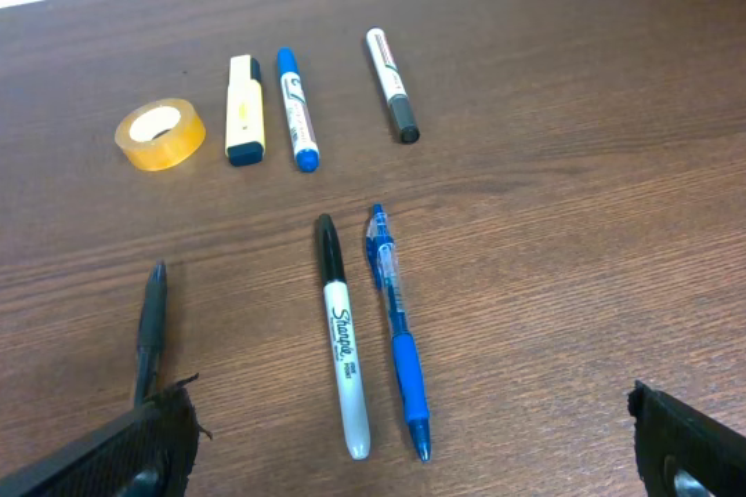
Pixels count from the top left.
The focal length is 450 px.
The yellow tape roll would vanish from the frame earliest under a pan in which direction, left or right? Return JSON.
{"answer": "right"}

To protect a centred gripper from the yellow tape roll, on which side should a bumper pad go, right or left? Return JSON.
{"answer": "left"}

